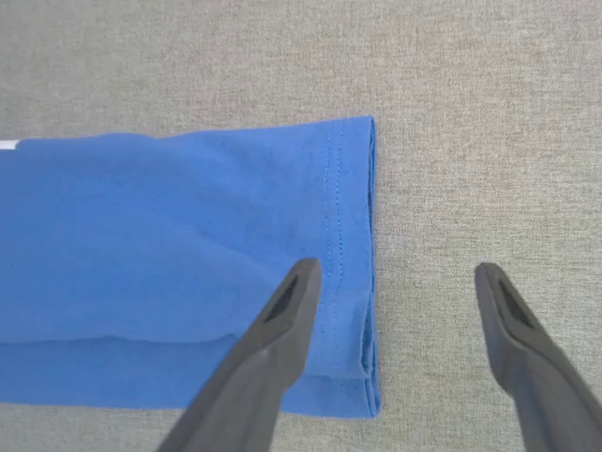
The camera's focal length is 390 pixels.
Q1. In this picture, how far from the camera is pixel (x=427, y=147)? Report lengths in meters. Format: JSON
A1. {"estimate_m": 0.165}

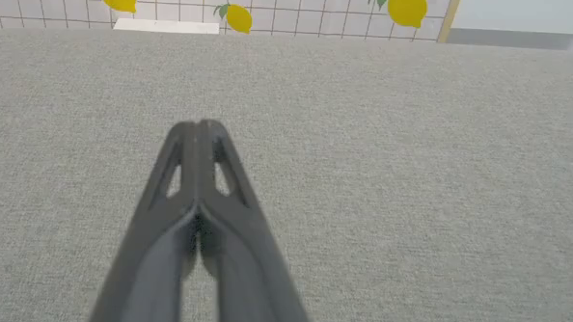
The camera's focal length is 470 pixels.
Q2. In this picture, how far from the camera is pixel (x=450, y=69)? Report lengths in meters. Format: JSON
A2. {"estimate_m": 0.441}

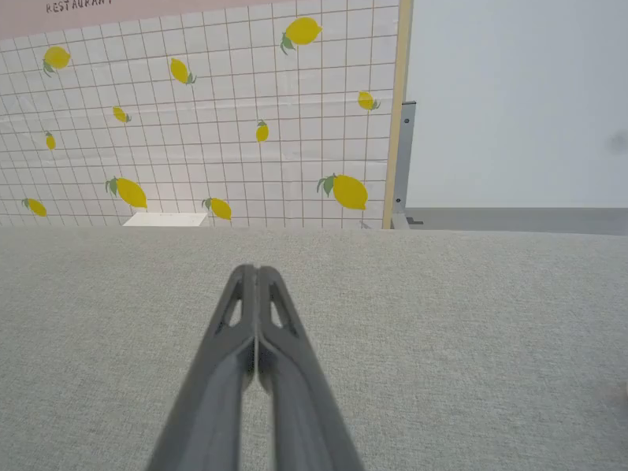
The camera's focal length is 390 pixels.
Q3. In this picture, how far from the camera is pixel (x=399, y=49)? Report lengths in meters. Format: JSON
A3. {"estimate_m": 0.811}

